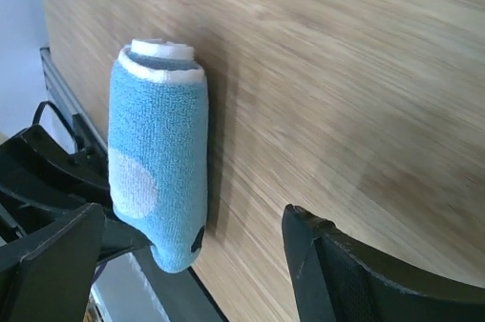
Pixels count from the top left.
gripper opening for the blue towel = 56 mm
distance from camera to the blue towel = 195 mm
